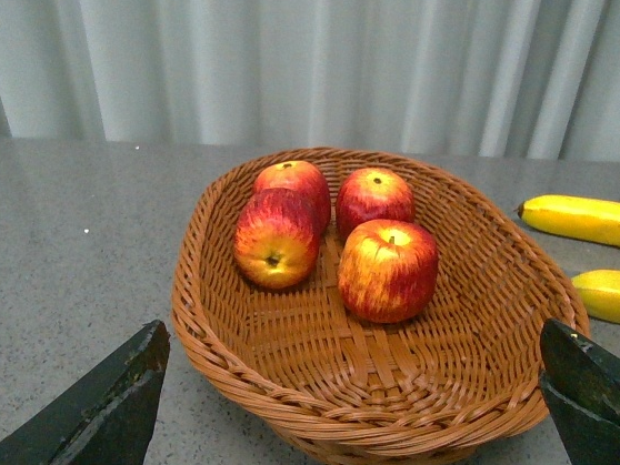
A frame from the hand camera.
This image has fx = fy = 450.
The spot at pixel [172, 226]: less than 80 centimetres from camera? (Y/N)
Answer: Y.
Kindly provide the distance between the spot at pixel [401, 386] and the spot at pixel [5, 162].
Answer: 59.6 centimetres.
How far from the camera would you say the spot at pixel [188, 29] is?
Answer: 60.5 centimetres.
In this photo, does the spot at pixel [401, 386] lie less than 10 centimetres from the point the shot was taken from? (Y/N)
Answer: N.
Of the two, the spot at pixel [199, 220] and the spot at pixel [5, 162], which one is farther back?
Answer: The spot at pixel [5, 162].
